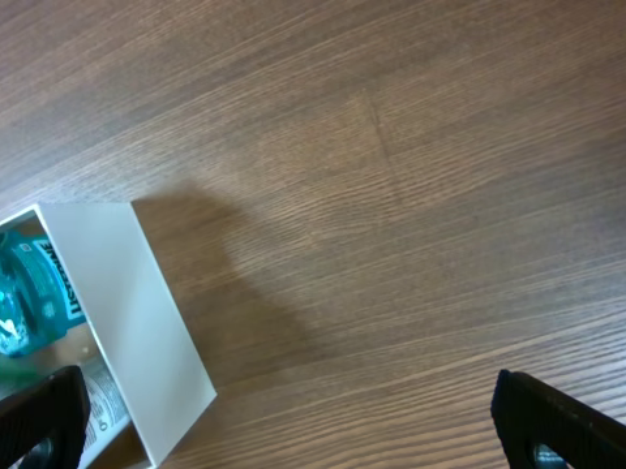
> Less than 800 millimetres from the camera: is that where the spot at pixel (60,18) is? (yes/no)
yes
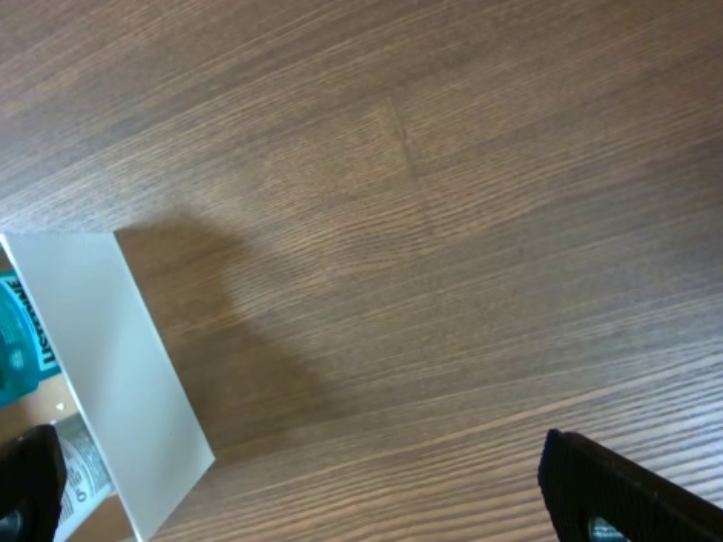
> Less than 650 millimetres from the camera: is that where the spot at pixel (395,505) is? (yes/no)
yes
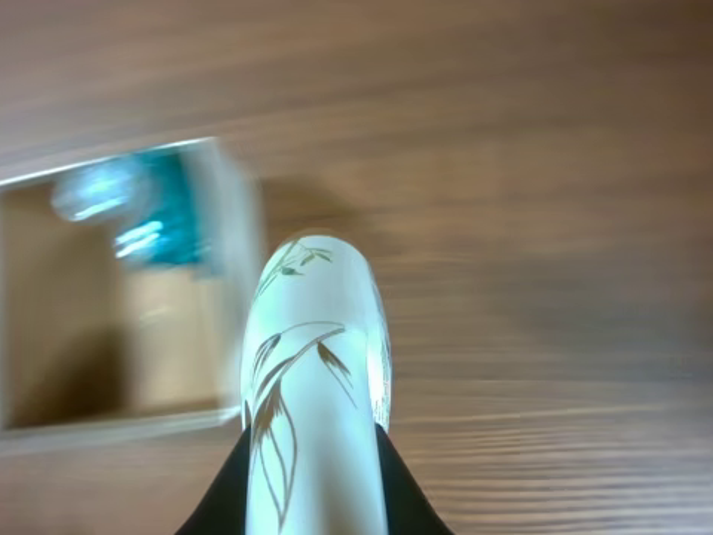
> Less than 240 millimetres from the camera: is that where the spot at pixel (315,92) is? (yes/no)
no
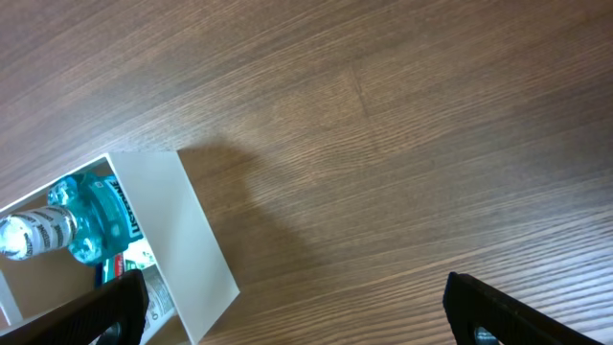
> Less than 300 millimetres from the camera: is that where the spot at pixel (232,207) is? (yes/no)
no
